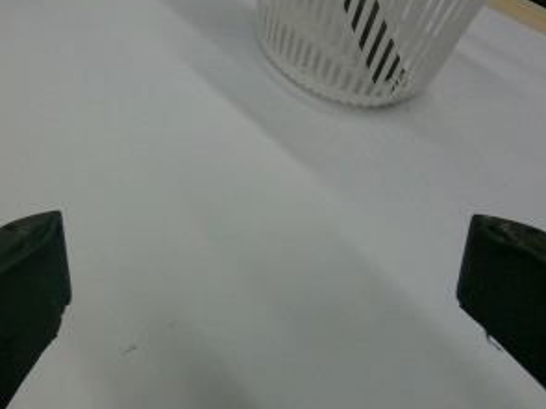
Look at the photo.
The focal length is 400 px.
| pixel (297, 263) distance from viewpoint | 19.3 cm |
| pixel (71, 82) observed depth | 23.8 cm |
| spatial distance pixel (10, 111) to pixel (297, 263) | 18.5 cm |
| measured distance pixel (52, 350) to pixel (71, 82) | 16.5 cm |
